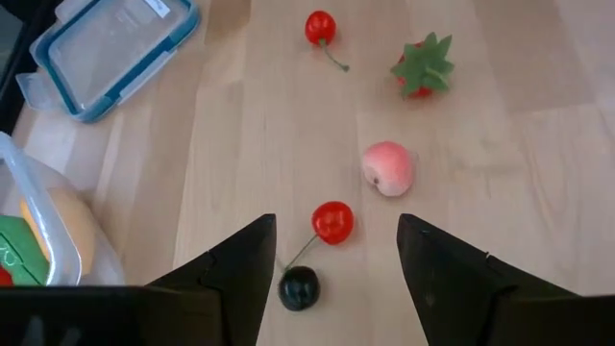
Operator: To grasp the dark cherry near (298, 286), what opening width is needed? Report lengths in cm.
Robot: Roughly 2.4 centimeters
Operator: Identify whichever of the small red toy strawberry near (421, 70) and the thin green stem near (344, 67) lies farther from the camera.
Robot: The thin green stem
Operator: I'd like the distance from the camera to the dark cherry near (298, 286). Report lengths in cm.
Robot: Roughly 17.6 centimeters
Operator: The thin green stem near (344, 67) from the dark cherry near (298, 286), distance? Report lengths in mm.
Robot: Roughly 166 millimeters
